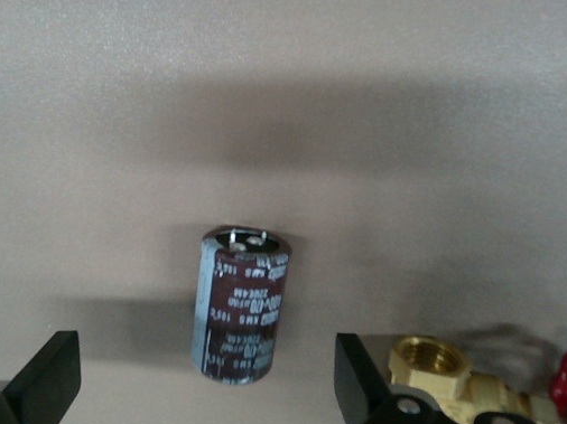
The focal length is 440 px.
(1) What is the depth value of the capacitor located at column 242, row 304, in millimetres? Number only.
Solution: 137
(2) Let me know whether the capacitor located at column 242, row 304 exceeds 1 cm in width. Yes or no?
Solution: yes
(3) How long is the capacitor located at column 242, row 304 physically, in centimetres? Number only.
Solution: 5
